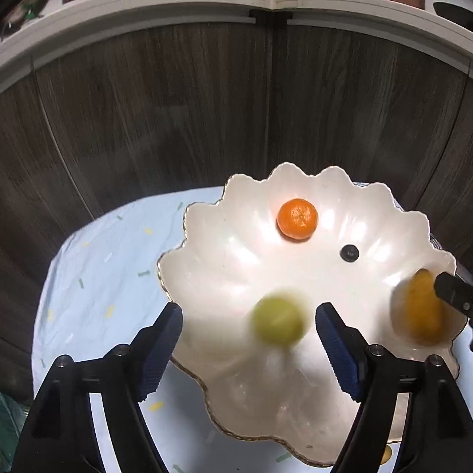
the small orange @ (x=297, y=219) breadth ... 4.5 centimetres.
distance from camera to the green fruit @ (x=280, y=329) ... 16.8 centimetres.
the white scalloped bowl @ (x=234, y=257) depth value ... 23.3 centimetres.
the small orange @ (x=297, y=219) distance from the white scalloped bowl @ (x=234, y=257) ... 7.8 centimetres.
